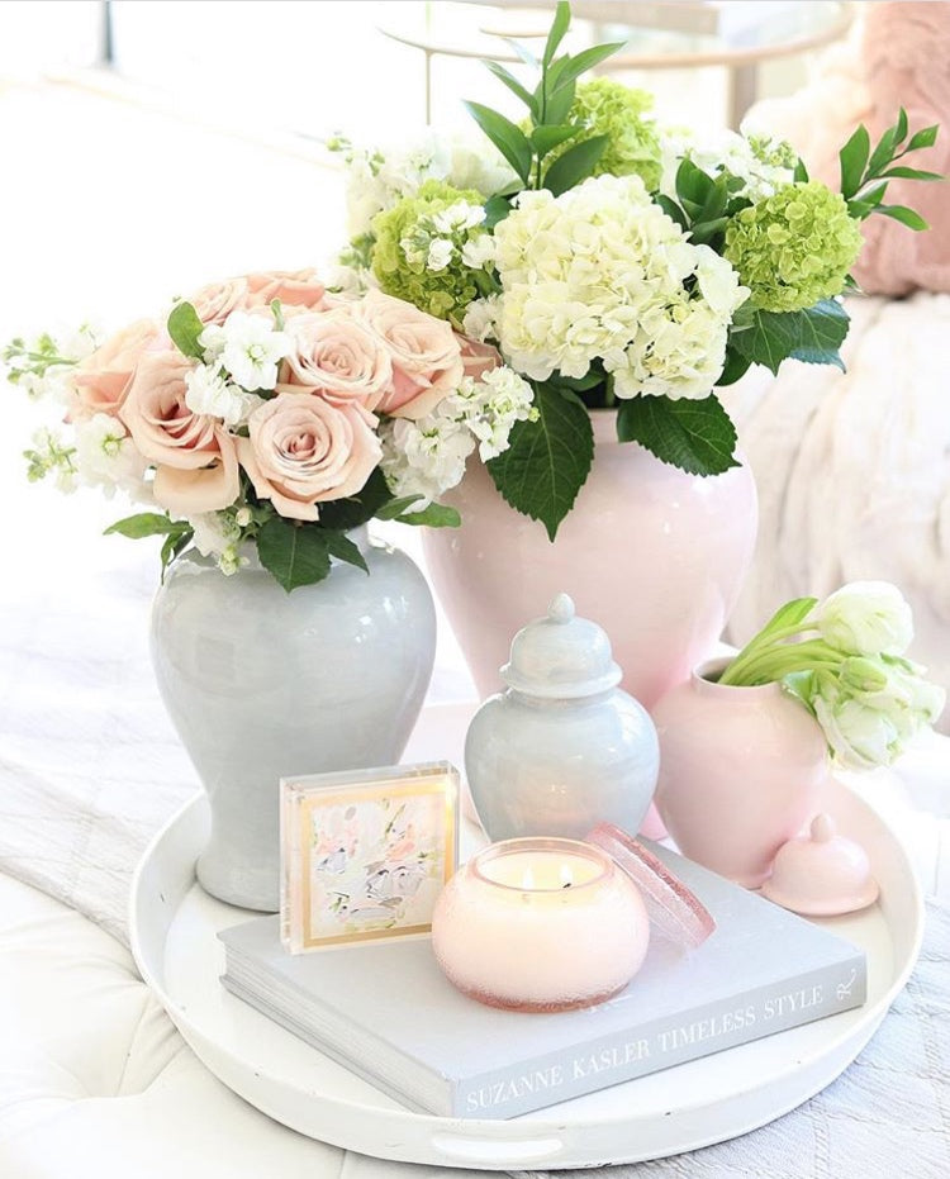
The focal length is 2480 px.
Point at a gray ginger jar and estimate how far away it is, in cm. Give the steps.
Pixel: (561, 736)
Opposite edges: (554, 835), (569, 599)
Span in the image = sqrt((569 - 554)**2 + (835 - 599)**2) = 236 px
Actual span ~ 16.1 cm
Depth = focal length * actual span / span in the image = 2480 * 16.1 / 236 = 169.2 cm
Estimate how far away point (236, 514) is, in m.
1.69
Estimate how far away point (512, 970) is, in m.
1.56
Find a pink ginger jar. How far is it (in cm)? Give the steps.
Pixel: (736, 773)
Opposite edges: (721, 659), (751, 887)
Span in the image = sqrt((751 - 721)**2 + (887 - 659)**2) = 230 px
Actual span ~ 16.6 cm
Depth = focal length * actual span / span in the image = 2480 * 16.6 / 230 = 179.0 cm
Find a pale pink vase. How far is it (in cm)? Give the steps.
Pixel: (602, 562)
Opposite edges: (432, 580), (754, 545)
Span in the image = sqrt((754 - 432)**2 + (580 - 545)**2) = 324 px
Actual span ~ 23.9 cm
Depth = focal length * actual span / span in the image = 2480 * 23.9 / 324 = 182.9 cm
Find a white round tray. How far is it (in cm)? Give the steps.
Pixel: (544, 1131)
Opposite edges: (176, 1023), (860, 1049)
Span in the image = sqrt((860 - 176)**2 + (1049 - 1023)**2) = 684 px
Actual span ~ 43.6 cm
Depth = focal length * actual span / span in the image = 2480 * 43.6 / 684 = 158.1 cm
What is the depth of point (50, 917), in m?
1.86
